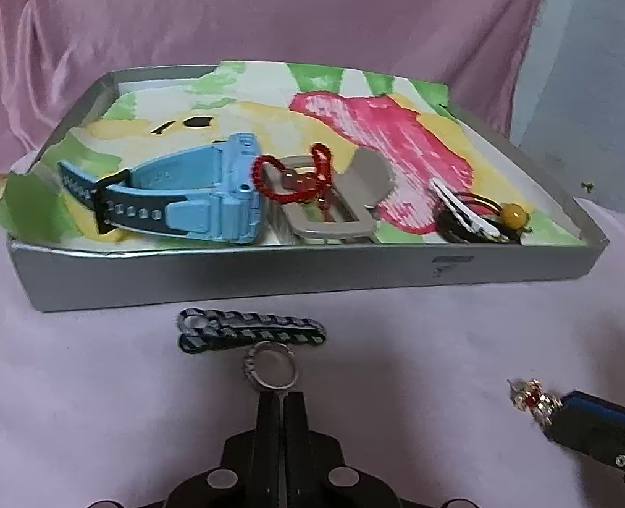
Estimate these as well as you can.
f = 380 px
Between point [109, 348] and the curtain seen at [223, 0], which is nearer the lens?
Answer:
Point [109, 348]
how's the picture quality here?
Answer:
it's a bit soft and grainy, with fairly dim light, but the main things are still easy to make out.
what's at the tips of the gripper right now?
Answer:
a small silver ring is right at the tips of the jaws.
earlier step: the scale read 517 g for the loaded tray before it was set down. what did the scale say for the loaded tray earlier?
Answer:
517 g
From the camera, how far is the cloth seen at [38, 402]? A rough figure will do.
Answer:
About 10 centimeters
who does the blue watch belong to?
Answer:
the photo can't tell me who owns it.
